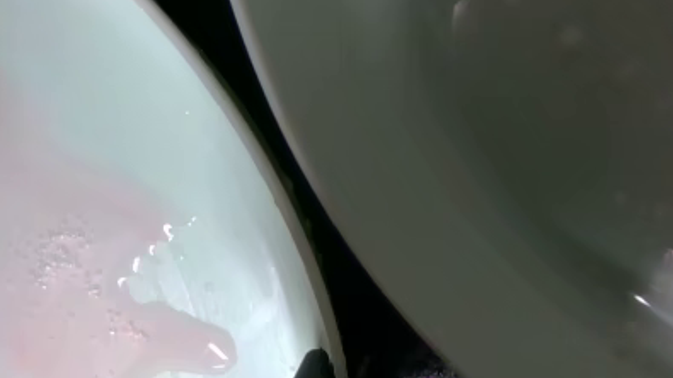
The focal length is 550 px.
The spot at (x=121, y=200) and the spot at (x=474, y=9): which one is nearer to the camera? Closer: the spot at (x=474, y=9)
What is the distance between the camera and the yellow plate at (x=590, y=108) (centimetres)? Maybe 8.1 centimetres.
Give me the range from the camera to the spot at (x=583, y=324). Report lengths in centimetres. Its depth is about 8.4 centimetres.
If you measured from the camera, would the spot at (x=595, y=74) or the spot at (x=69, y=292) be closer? The spot at (x=595, y=74) is in front.
